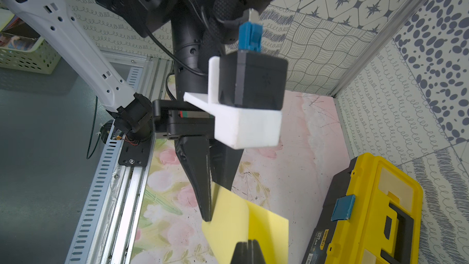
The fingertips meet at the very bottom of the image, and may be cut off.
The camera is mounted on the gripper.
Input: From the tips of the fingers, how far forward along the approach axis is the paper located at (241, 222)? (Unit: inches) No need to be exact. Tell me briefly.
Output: 1 in more.
